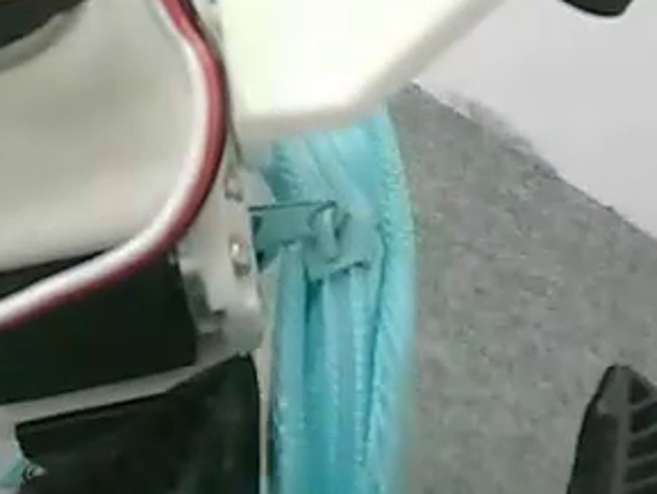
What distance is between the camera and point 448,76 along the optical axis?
1.787 ft

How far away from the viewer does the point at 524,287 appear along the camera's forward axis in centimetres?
44.2

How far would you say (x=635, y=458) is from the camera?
0.371 ft

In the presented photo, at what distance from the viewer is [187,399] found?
12.3cm

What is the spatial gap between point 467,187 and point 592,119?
8.4cm

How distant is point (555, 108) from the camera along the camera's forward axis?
20.45 inches

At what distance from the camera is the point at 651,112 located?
49.4 centimetres

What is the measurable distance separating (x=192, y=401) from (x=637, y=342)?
1.133 ft

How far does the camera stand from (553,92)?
0.515 metres

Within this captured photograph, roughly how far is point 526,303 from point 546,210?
0.205 ft

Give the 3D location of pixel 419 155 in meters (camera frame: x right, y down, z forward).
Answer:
(0.043, -0.043, 0.487)

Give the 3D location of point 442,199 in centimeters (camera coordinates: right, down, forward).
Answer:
(5.1, -2.2, 46.8)

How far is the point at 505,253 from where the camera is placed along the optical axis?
1.488 ft
